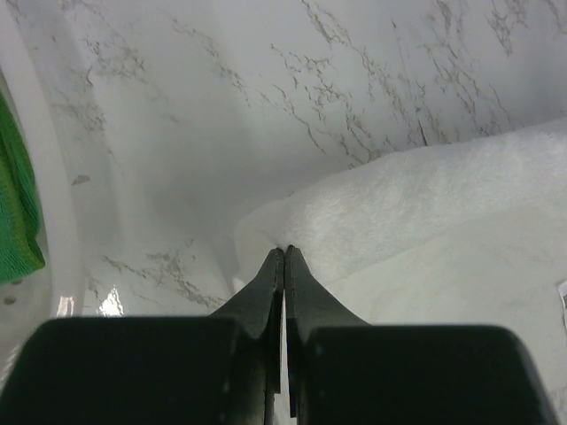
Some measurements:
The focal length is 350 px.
- What's the depth to point x=128, y=65? In cm, please. Just the number.
= 24.3
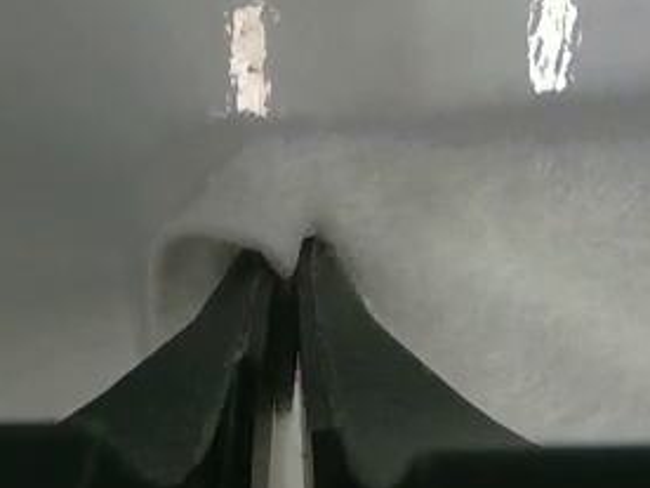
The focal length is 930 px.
- What's the depth to point x=547, y=20? In cm, please. Just the number.
= 15.6
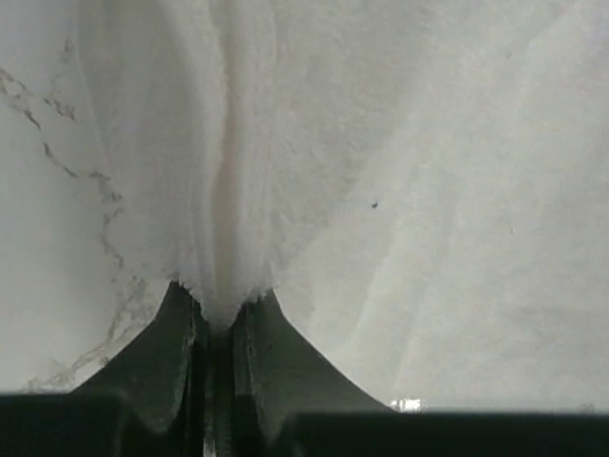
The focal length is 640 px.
- What's the depth to point x=44, y=220? In cm, please. Just the number.
= 22.0
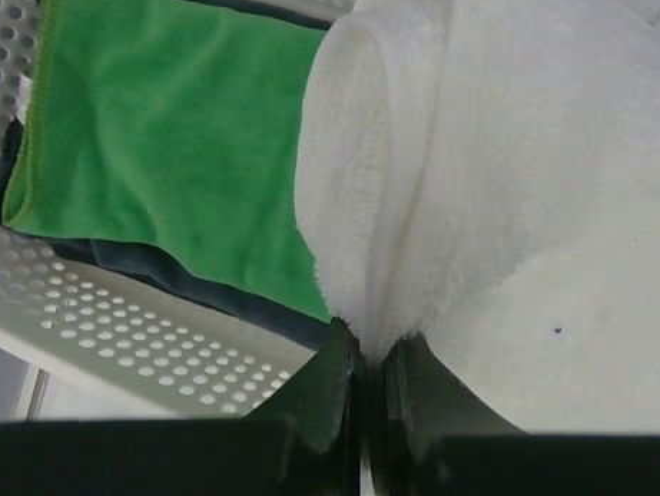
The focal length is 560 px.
- What's the depth to point x=418, y=115? In cm, please. Just the number.
= 12.5
